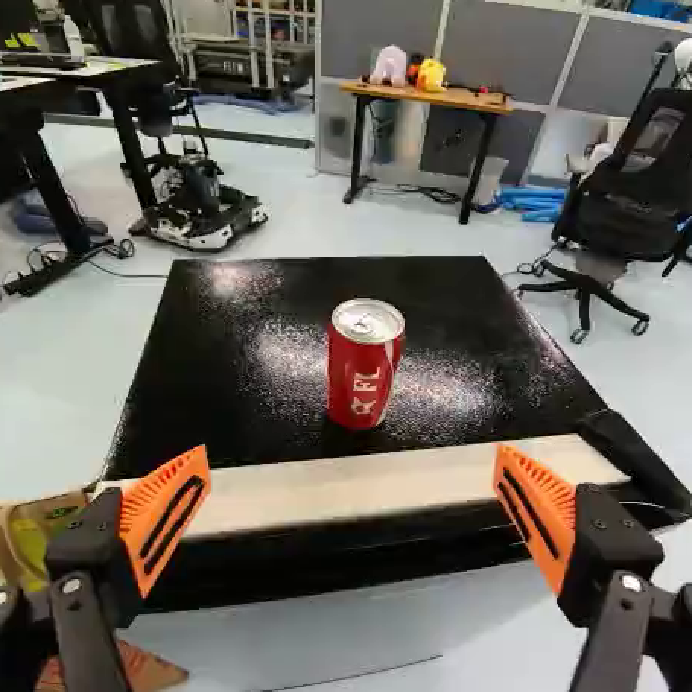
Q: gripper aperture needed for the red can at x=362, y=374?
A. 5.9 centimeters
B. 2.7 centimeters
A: A. 5.9 centimeters
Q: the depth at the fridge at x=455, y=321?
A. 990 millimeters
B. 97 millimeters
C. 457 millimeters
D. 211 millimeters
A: C. 457 millimeters
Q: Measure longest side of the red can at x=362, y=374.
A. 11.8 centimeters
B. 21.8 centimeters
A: A. 11.8 centimeters
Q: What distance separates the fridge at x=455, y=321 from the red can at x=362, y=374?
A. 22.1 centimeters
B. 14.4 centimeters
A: A. 22.1 centimeters
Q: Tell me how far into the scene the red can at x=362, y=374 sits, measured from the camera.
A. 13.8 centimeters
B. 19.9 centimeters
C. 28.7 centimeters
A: C. 28.7 centimeters
